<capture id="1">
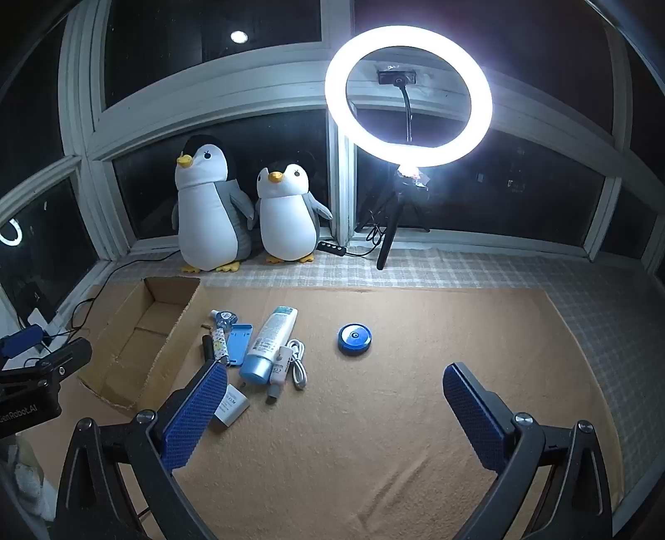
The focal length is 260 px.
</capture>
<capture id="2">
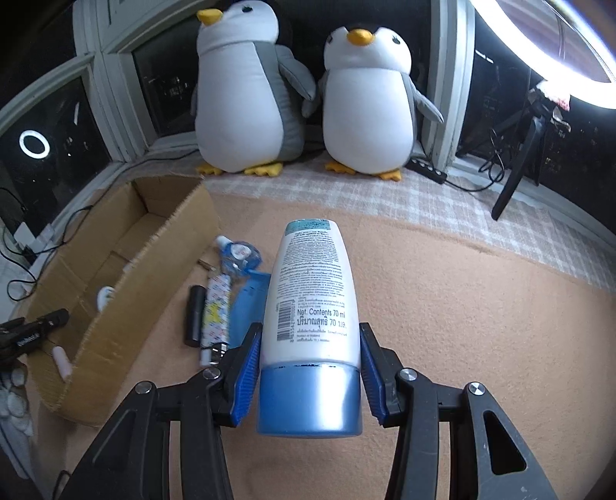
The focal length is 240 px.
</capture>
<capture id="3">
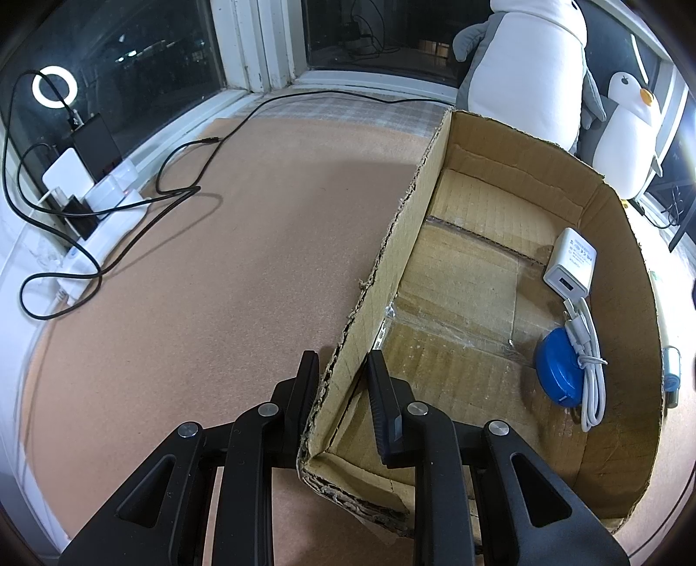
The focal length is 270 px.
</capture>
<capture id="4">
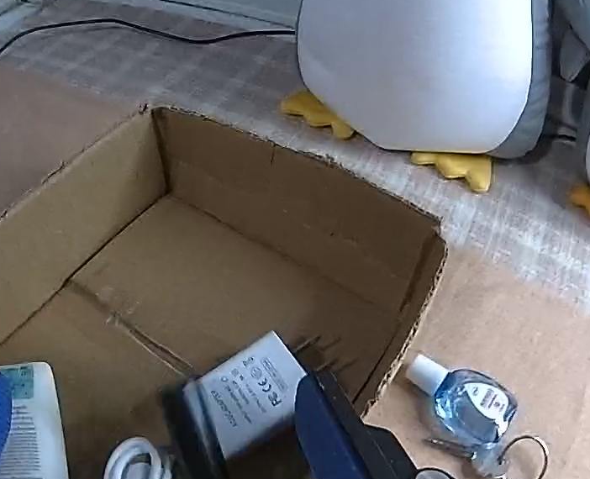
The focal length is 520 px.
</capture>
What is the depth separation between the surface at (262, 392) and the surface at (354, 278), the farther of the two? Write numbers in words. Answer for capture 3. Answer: three centimetres
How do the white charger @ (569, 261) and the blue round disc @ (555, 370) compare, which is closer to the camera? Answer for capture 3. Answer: the blue round disc
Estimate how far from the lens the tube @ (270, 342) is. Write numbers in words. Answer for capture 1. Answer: thirty-five centimetres
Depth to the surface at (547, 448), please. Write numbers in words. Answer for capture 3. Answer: ten centimetres
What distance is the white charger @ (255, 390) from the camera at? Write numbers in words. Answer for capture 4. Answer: twenty centimetres
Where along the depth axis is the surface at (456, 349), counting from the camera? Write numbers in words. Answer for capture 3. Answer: thirteen centimetres
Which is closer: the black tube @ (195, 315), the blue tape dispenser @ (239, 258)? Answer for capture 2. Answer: the black tube
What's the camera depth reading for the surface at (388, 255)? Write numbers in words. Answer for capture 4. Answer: twenty-four centimetres
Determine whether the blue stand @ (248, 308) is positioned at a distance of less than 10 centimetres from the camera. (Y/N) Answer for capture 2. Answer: N
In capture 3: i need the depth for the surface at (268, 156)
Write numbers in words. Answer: twenty-four centimetres
